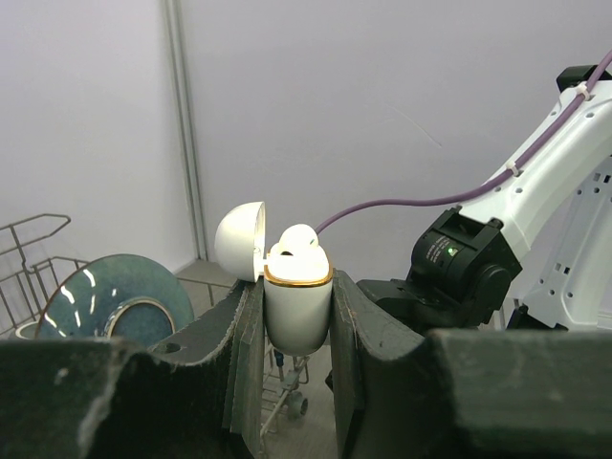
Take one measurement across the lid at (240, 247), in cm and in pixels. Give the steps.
True size ≈ 2.3 cm
Endpoints: (240, 206), (240, 278)
Size in pixels = 278 - 206 = 72 px
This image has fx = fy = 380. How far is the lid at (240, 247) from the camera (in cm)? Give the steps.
Distance = focal length · true size / size in pixels = 380 · 2.3 / 72 = 12.1 cm
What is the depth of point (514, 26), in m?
0.61
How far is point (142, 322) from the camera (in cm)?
44.7
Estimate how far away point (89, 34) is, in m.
0.67
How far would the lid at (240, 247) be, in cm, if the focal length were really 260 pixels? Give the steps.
Distance = focal length · true size / size in pixels = 260 · 2.3 / 72 = 8.3 cm
